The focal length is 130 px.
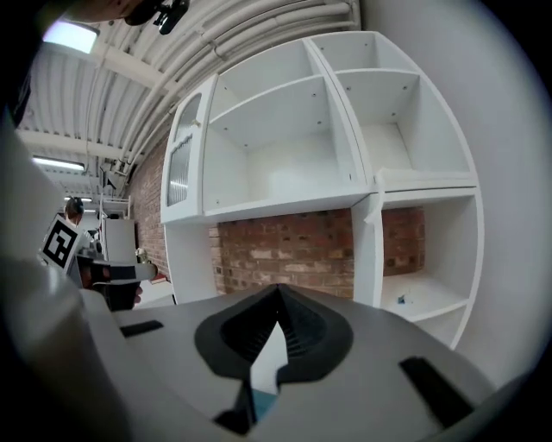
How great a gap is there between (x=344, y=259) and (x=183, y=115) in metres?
0.972

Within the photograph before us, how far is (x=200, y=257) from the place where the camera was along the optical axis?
0.596 m

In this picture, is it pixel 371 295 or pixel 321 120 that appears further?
pixel 321 120

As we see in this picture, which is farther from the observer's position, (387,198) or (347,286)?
(347,286)

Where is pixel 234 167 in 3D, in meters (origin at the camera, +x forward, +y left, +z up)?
(0.486, 0.182, 0.212)

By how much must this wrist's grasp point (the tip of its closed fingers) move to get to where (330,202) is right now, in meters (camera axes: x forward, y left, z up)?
(0.184, -0.126, 0.094)

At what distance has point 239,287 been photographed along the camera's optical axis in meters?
0.676

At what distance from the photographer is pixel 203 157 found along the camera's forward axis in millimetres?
349

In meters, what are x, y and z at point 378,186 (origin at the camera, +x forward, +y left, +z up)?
(0.186, -0.165, 0.056)

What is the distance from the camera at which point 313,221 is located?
530 millimetres

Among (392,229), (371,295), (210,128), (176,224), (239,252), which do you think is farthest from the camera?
(239,252)

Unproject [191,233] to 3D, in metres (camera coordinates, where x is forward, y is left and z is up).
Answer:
(0.567, 0.428, -0.066)

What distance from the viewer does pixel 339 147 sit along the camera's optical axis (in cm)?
32.4

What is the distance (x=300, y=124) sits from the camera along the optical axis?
0.416m

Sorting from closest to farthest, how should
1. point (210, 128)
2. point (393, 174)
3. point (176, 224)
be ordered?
point (393, 174), point (210, 128), point (176, 224)

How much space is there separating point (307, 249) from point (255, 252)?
258 millimetres

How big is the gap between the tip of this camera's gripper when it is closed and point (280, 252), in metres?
0.487

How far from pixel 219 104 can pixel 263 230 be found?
583 millimetres

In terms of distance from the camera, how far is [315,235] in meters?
0.527

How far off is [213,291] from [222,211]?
571 millimetres

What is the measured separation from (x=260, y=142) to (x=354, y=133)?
1.376ft

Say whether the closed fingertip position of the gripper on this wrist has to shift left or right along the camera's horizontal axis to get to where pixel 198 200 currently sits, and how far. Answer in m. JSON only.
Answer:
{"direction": "left", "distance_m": 0.221}

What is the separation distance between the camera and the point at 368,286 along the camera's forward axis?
8.98 inches

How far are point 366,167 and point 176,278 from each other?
0.749 metres

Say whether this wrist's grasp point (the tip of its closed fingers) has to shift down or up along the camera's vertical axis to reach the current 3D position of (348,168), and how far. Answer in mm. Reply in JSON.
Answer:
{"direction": "up", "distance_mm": 170}

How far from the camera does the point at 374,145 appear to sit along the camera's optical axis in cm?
38.3

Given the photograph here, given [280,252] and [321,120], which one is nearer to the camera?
[321,120]
